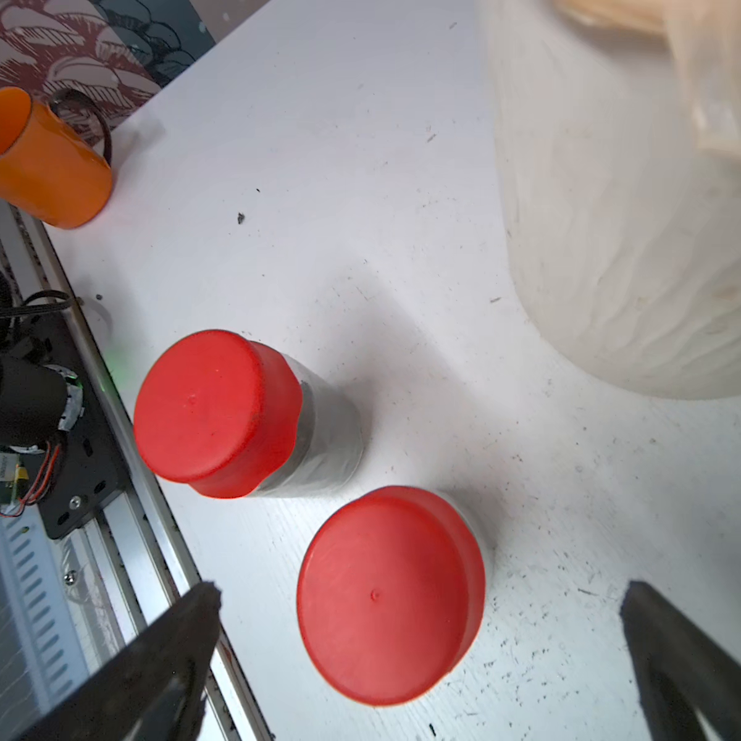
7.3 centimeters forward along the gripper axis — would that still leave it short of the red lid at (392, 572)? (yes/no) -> no
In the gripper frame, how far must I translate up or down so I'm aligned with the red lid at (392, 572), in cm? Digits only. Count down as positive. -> 4.1
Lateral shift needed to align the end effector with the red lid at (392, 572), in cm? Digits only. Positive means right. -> -1.0
